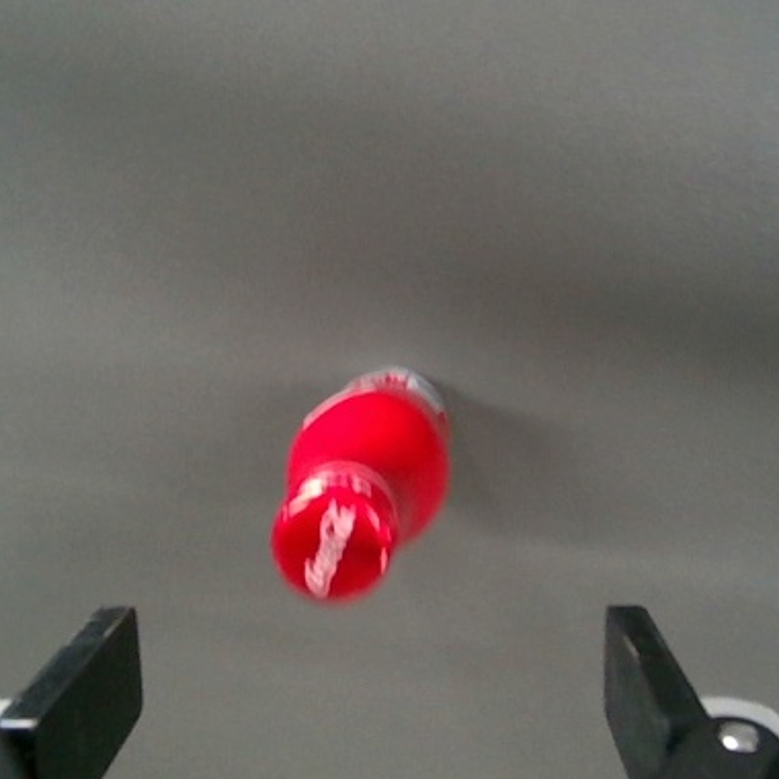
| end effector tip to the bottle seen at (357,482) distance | 0.046 m |
